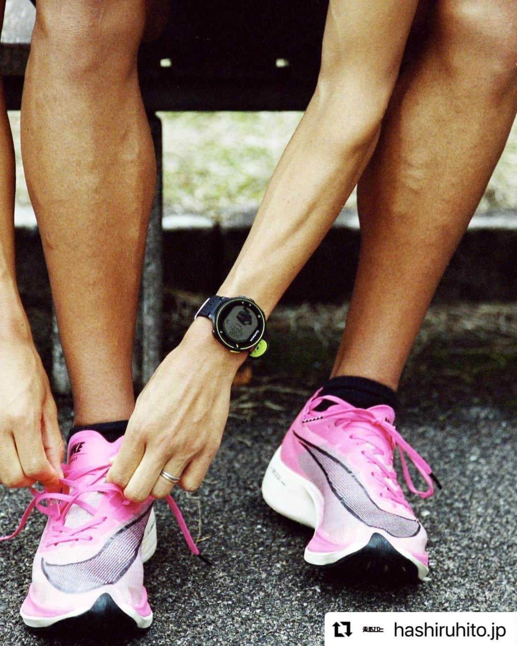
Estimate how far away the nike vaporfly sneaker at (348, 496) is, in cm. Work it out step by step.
Opposite edges: (318, 390), (318, 565)
Physical span across the view ~ 14.1 cm
Span in the image = 565 - 390 = 175 px
Focal length ~ 1670 px
Depth = focal length * physical span / span in the image = 1670 * 14.1 / 175 = 134.6 cm
